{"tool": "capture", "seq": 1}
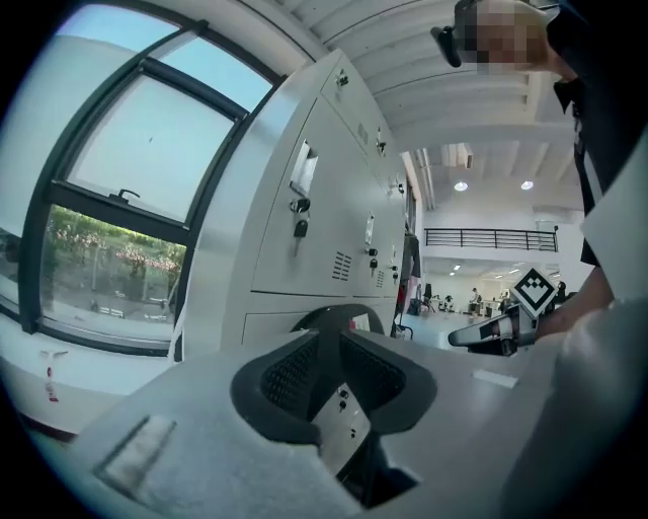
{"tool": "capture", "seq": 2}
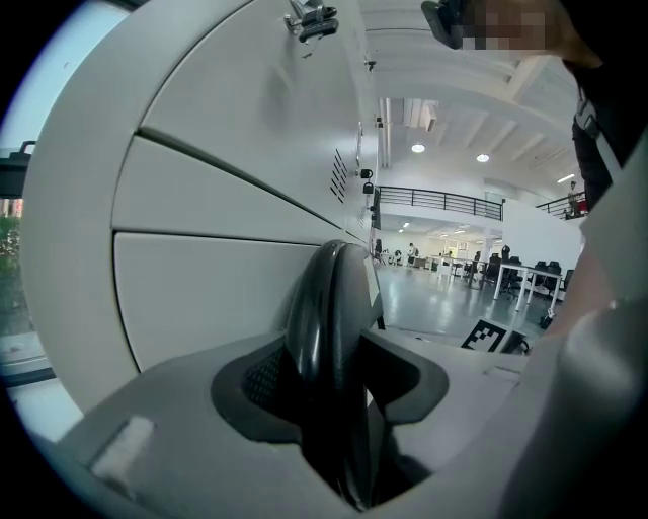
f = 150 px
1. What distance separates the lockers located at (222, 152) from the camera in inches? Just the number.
2.0
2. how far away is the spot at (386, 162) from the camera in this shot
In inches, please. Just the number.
247.8
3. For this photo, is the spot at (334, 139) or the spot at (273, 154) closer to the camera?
spot at (273, 154)
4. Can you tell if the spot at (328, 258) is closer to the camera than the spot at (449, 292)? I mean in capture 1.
Yes
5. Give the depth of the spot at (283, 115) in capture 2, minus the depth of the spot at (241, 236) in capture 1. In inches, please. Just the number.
-3.8
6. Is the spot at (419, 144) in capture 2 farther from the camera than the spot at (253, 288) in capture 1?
Yes
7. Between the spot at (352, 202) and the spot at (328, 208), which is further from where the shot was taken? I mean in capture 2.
spot at (352, 202)
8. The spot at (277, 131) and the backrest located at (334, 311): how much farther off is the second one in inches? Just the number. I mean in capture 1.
3.3
